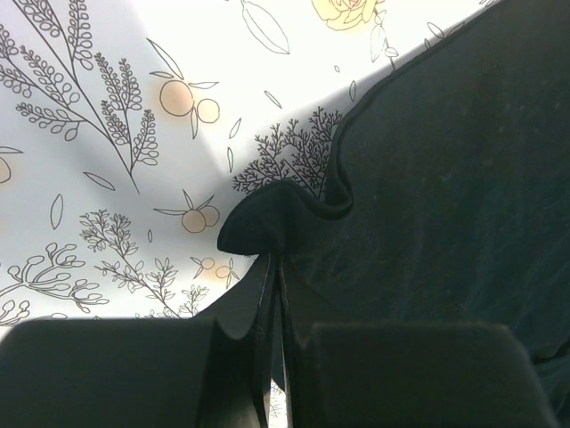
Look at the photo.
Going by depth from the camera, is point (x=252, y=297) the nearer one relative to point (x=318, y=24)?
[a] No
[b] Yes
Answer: [b]
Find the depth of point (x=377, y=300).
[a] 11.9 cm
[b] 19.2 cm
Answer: [b]
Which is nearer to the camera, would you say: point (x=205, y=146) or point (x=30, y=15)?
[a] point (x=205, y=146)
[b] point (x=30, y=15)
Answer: [b]
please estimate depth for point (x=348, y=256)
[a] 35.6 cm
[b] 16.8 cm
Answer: [b]
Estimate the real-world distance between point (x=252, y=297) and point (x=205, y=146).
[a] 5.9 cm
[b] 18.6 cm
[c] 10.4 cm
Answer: [a]
